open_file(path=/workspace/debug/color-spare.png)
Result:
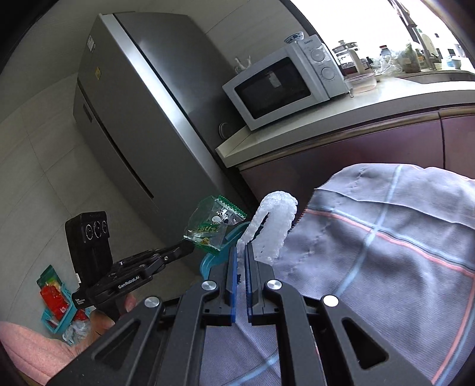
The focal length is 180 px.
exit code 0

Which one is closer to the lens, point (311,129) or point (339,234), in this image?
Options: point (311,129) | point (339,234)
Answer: point (339,234)
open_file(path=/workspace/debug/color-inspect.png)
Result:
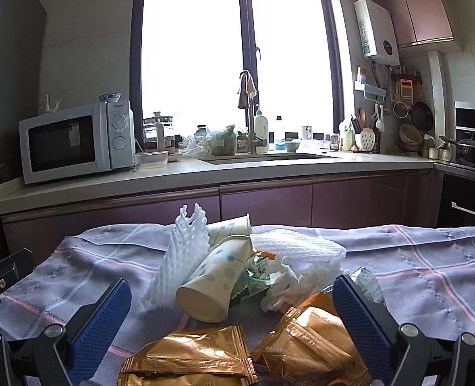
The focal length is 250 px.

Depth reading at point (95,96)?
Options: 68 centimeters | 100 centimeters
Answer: 100 centimeters
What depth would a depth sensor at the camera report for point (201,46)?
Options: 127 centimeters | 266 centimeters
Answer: 127 centimeters
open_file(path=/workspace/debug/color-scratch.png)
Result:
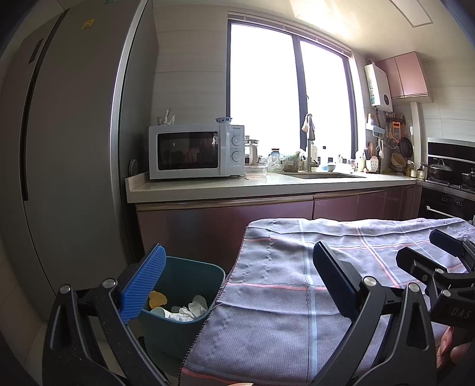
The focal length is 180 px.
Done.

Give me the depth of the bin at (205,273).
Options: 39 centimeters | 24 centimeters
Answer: 39 centimeters
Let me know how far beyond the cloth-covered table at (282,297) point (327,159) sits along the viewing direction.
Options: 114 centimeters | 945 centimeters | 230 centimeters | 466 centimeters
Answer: 114 centimeters
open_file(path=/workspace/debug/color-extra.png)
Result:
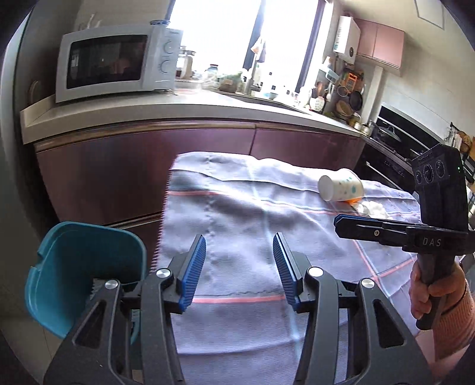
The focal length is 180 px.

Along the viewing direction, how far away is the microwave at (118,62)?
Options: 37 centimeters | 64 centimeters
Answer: 37 centimeters
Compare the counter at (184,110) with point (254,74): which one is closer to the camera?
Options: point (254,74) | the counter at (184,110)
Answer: the counter at (184,110)
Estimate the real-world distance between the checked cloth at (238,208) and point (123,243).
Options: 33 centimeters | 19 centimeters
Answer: 19 centimeters
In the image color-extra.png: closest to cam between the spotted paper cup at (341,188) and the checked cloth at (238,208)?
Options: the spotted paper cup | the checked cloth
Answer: the checked cloth
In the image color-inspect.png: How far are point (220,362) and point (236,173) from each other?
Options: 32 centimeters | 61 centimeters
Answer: 61 centimeters
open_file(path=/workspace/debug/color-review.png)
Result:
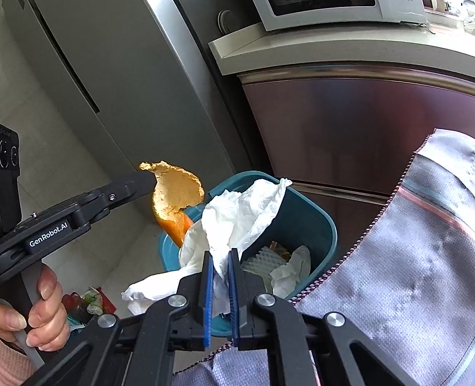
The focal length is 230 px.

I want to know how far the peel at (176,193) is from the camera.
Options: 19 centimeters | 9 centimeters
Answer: 19 centimeters
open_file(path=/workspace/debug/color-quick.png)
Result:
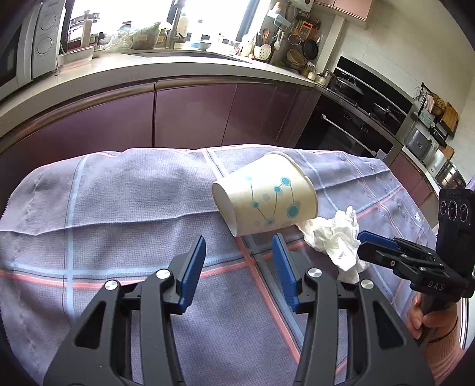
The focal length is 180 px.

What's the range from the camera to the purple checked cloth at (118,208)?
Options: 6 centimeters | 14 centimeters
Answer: 14 centimeters
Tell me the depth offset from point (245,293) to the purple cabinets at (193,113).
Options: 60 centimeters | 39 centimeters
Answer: 39 centimeters
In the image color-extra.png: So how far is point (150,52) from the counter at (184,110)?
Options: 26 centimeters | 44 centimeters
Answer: 26 centimeters
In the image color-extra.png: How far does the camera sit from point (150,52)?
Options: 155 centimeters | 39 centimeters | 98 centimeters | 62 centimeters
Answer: 39 centimeters
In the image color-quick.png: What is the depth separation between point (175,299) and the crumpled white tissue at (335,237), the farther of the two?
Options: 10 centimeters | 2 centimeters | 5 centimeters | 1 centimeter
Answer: 10 centimeters
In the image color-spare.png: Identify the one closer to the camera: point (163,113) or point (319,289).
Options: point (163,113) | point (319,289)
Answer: point (319,289)
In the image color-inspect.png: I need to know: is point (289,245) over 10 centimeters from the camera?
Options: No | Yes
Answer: Yes
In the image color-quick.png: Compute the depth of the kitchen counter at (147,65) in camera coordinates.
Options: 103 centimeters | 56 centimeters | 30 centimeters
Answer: 30 centimeters
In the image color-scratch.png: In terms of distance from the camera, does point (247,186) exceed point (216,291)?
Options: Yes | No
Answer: Yes
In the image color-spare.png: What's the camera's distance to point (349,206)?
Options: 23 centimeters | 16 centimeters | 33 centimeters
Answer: 23 centimeters
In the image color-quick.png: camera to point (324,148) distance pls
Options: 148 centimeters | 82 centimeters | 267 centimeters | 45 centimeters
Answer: 148 centimeters
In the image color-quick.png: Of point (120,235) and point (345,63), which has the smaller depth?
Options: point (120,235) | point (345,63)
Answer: point (120,235)
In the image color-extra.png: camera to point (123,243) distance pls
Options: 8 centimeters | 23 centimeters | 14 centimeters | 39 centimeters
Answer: 23 centimeters
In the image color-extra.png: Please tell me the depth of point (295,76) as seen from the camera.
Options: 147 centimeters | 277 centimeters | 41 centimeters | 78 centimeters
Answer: 147 centimeters
